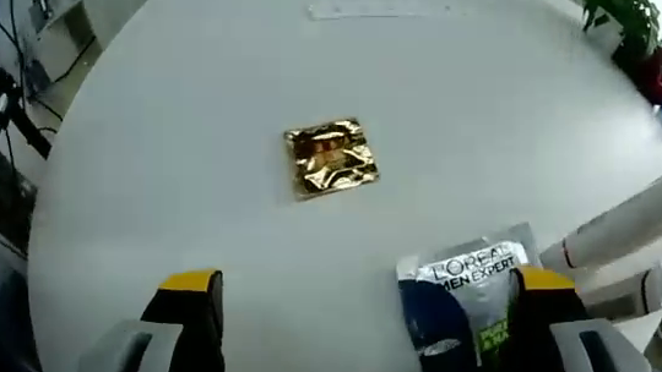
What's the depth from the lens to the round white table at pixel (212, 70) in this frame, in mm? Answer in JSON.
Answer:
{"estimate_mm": 249}
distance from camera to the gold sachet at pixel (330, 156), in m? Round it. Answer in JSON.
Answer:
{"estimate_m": 0.20}
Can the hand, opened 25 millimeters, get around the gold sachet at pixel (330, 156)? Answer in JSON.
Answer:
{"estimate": false}
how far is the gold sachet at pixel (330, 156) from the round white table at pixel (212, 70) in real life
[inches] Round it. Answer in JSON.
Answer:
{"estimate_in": 7}
